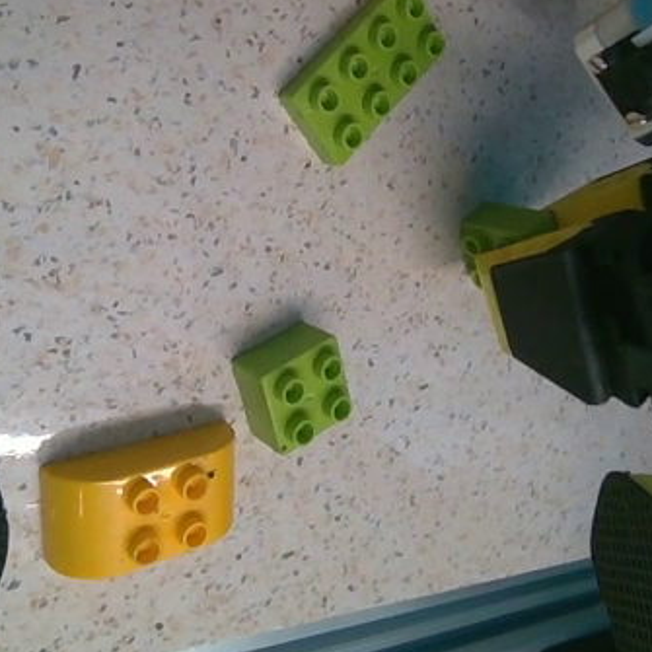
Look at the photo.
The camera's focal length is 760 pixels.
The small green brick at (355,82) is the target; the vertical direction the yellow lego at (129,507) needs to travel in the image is up.
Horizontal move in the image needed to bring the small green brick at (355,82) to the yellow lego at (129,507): left.
